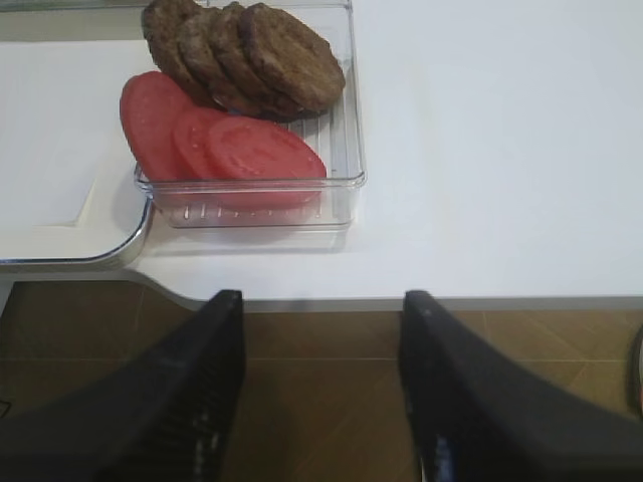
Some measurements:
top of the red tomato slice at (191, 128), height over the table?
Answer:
About 4.9 cm
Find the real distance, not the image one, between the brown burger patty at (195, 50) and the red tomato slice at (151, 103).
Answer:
About 5.7 cm
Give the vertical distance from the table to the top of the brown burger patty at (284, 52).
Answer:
About 6.5 cm
